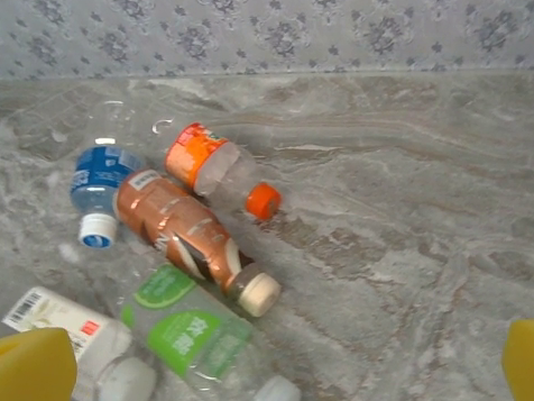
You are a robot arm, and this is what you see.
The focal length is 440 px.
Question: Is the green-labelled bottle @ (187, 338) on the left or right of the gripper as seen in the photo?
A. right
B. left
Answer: B

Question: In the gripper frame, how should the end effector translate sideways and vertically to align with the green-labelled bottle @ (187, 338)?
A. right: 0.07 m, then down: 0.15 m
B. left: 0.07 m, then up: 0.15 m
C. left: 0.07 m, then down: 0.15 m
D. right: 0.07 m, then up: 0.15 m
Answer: C

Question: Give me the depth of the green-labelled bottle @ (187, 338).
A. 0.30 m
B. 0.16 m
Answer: A

